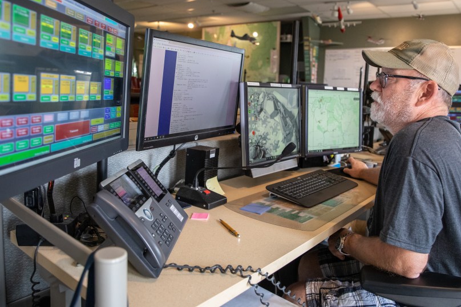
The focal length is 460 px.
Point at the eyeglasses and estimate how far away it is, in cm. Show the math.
Pixel: (386, 77)
Edges: (376, 78), (430, 79)
Size in pixels = sqrt((430 - 376)**2 + (79 - 78)**2) = 54 px
Physical size ~ 15.8 cm
Depth = focal length * physical size / size in pixels = 460 * 15.8 / 54 = 134.6 cm
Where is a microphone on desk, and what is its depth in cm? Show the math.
Pixel: (211, 196)
Edges: (177, 200), (295, 147)
Size in pixels = sqrt((295 - 177)**2 + (200 - 147)**2) = 129 px
Physical size ~ 36.3 cm
Depth = focal length * physical size / size in pixels = 460 * 36.3 / 129 = 129.4 cm
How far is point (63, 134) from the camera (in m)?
0.86
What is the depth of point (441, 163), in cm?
107.0
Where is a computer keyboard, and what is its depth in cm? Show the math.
Pixel: (311, 187)
Edges: (266, 188), (357, 184)
Size in pixels = sqrt((357 - 266)**2 + (188 - 184)**2) = 91 px
Physical size ~ 28.9 cm
Depth = focal length * physical size / size in pixels = 460 * 28.9 / 91 = 146.1 cm
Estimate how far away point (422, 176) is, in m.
1.06
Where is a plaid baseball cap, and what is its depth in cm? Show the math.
Pixel: (420, 61)
Edges: (362, 51), (457, 69)
Size in pixels = sqrt((457 - 362)**2 + (69 - 51)**2) = 97 px
Physical size ~ 27.2 cm
Depth = focal length * physical size / size in pixels = 460 * 27.2 / 97 = 129.0 cm
